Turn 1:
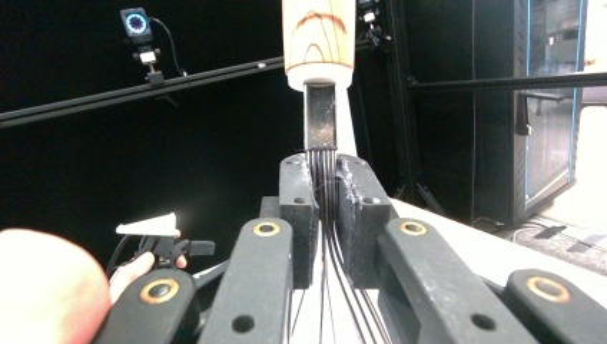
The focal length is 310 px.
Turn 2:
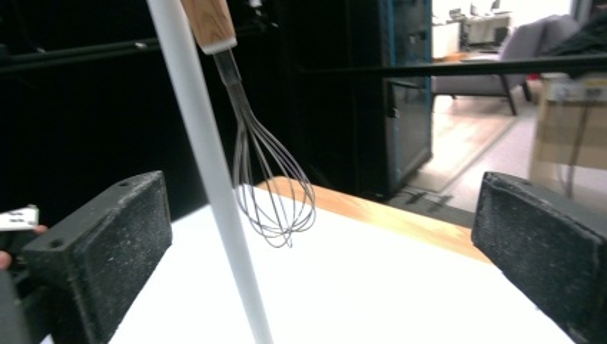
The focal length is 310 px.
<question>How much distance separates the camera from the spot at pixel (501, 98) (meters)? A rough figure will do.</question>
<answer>3.41 m</answer>
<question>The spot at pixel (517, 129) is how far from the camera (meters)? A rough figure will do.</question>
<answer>2.52 m</answer>
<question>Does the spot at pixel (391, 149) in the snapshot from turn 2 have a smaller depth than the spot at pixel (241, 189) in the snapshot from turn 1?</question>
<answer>no</answer>
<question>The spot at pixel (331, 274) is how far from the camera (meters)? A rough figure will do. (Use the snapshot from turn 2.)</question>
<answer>0.42 m</answer>
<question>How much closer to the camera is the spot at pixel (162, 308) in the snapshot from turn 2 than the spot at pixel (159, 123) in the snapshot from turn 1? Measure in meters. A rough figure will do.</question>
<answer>0.66 m</answer>
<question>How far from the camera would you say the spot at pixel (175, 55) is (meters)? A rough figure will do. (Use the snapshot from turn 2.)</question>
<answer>0.19 m</answer>
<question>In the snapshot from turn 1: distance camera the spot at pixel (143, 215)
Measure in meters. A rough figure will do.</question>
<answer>1.11 m</answer>
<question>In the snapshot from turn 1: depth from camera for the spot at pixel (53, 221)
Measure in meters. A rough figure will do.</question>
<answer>0.98 m</answer>
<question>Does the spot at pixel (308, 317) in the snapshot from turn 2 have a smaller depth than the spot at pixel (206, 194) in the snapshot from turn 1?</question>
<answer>yes</answer>
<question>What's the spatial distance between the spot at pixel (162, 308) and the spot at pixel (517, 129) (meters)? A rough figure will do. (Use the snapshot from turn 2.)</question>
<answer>2.90 m</answer>
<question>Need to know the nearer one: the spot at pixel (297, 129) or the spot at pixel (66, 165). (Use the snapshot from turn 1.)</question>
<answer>the spot at pixel (66, 165)</answer>
